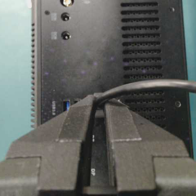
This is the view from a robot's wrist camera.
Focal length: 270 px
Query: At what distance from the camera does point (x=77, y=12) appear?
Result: 7.7 inches
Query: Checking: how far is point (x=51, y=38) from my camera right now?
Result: 7.7 inches
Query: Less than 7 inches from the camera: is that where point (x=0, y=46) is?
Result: no
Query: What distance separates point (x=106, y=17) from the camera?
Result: 7.8 inches
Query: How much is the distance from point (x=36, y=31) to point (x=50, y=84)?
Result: 1.6 inches
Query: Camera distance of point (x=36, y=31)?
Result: 7.6 inches
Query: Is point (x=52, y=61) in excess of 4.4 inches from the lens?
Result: yes
